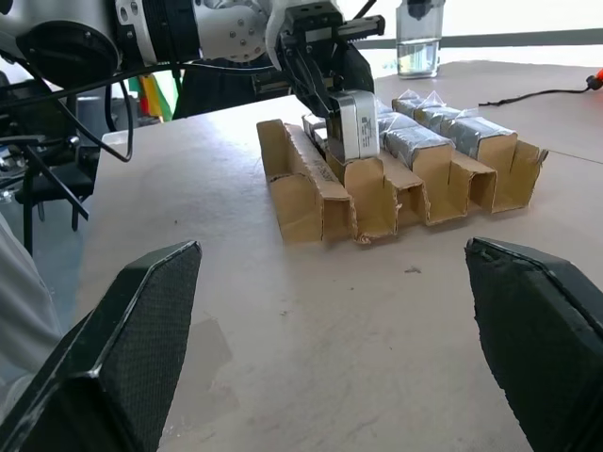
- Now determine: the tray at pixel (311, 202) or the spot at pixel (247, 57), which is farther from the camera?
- The spot at pixel (247, 57)
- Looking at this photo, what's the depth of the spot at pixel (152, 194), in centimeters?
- 35.5 centimeters
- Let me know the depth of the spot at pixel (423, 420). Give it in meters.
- 0.130 meters
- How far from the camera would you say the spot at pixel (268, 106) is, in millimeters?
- 655 millimeters
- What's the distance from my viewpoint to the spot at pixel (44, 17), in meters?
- 0.263 meters
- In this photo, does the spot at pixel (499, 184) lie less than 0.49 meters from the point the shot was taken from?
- Yes
